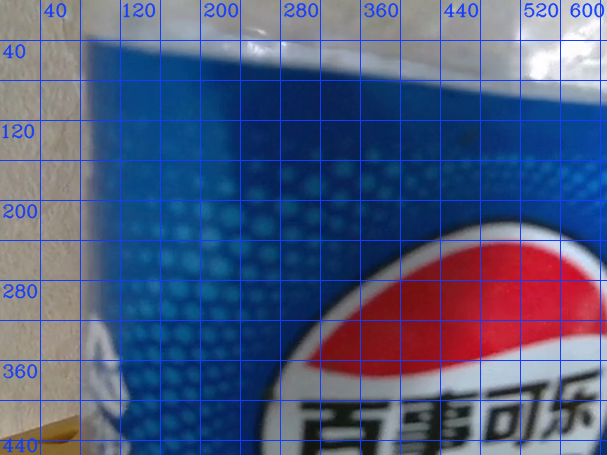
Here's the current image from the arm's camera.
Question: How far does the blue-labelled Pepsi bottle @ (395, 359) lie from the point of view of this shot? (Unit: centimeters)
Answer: 4.9 centimetres

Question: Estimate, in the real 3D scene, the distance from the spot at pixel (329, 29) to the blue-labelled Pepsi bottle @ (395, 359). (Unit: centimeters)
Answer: 4.6 centimetres

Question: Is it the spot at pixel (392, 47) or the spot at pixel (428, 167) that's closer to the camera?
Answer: the spot at pixel (428, 167)

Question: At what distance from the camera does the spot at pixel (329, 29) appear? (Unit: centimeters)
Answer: 7.4 centimetres

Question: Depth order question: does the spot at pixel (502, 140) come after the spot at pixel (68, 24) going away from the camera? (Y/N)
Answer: N

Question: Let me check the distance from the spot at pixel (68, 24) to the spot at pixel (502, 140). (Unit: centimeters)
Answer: 6.2 centimetres

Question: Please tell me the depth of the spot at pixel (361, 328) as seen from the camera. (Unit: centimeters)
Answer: 4.9 centimetres

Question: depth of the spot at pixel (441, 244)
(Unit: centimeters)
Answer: 4.7 centimetres

